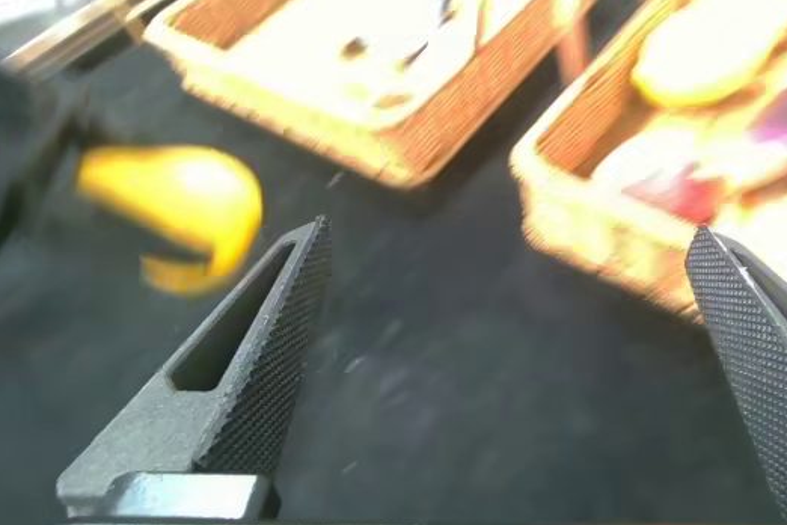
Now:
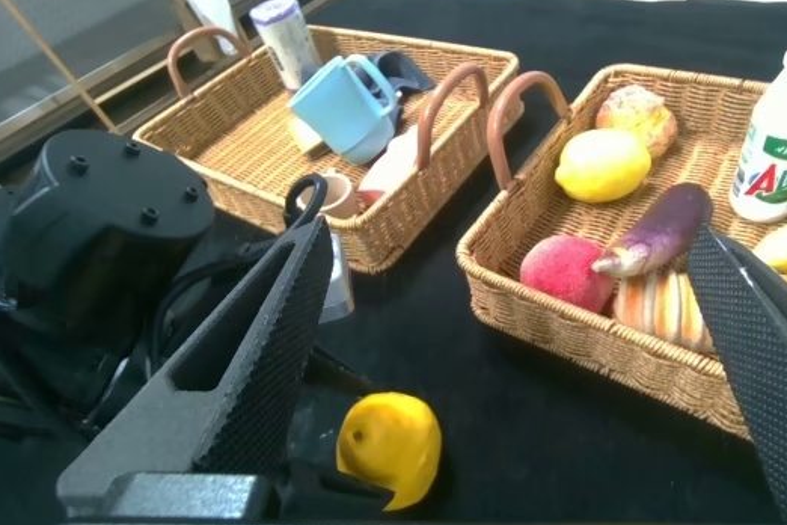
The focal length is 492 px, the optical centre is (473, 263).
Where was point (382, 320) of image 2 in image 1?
[420, 238]
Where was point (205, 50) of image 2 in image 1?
out of view
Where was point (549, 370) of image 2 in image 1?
[621, 306]
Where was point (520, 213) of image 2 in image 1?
[595, 113]
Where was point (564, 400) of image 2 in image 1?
[639, 343]
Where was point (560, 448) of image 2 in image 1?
[631, 401]
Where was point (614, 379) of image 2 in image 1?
[697, 323]
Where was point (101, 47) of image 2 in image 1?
out of view
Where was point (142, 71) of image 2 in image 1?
out of view
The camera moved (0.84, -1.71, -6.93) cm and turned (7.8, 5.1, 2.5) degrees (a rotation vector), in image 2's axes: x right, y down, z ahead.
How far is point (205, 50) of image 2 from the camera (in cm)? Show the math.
In image 1: out of view, so can't triangulate
Estimated depth ≈ 225.8 cm
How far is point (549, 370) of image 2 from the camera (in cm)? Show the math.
In image 1: (621, 306)
Lens distortion: small
Corrected for the turn = (621, 306) rotated by (-7.8, -5.1, -2.5) degrees = (580, 367)
Disparity in x = 580 - 549 = 31 px
Pixels from centre = 580 - 473 = 107 px
Depth = (focal length * move right - pixels from centre * move ahead) / disparity = (492 * 0.84 - 107 * (-6.93)) / 31 = (413.28 - (-741.51)) / 31 = 1154.79 / 31 = 37.3 cm
